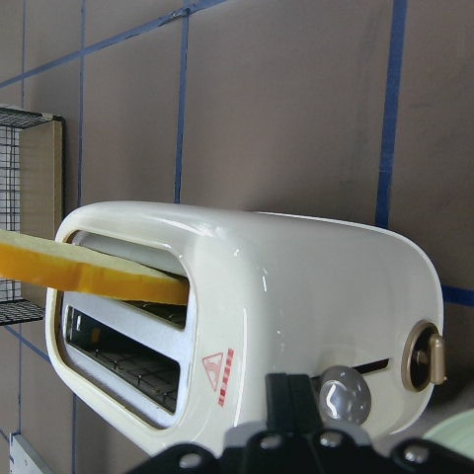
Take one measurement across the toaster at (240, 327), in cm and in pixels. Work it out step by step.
True span ≈ 25.6 cm
Edge pixels: (45, 327), (441, 327)
Span in pixels = 441 − 45 = 396 px
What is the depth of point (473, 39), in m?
0.277
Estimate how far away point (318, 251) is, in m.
0.213
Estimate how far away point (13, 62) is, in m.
0.850
